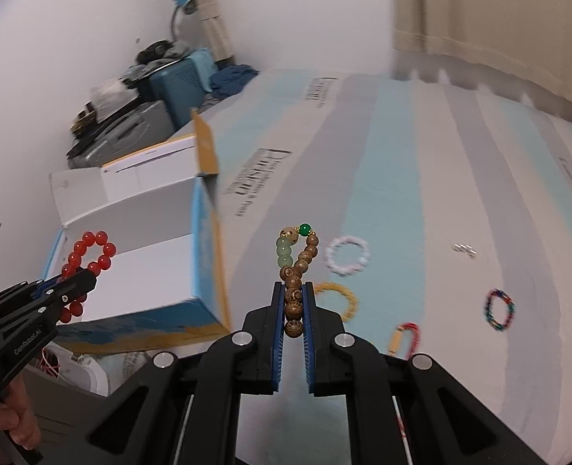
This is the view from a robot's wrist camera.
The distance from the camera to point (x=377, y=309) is 320 millimeters.
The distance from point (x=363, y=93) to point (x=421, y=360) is 999 millimeters.
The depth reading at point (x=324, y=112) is 790 millimeters.
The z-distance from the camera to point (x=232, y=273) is 398 millimeters.
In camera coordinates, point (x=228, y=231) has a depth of 461 millimeters.
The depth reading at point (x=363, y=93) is 835 millimeters.
